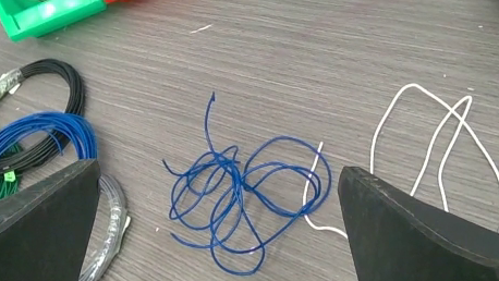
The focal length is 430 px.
In the gripper's forward direction, the gap from the tips to the blue coil at (217, 167) measures 118mm.
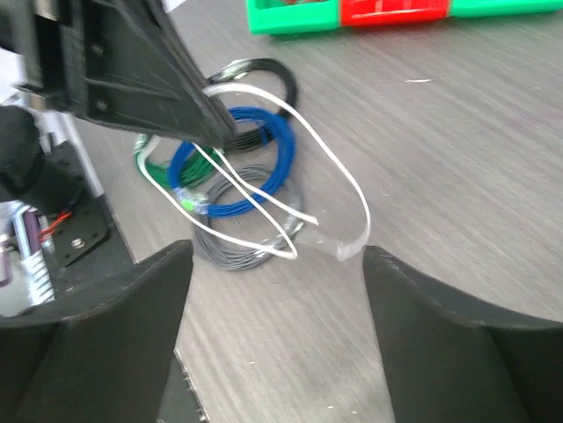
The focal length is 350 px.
In the gripper's forward direction, the gap from the tips to the grey coil at (217, 251) measures 112mm.
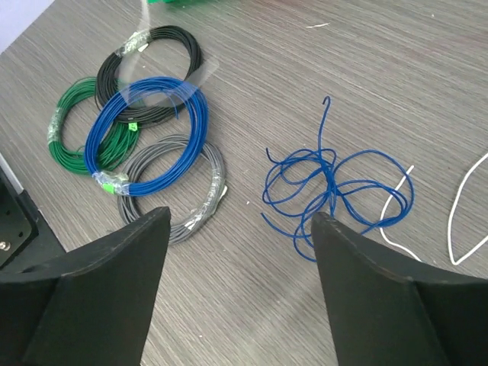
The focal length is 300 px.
In the gripper's forward direction, the gap from the tips to the grey coil at (141, 160) measures 142mm.
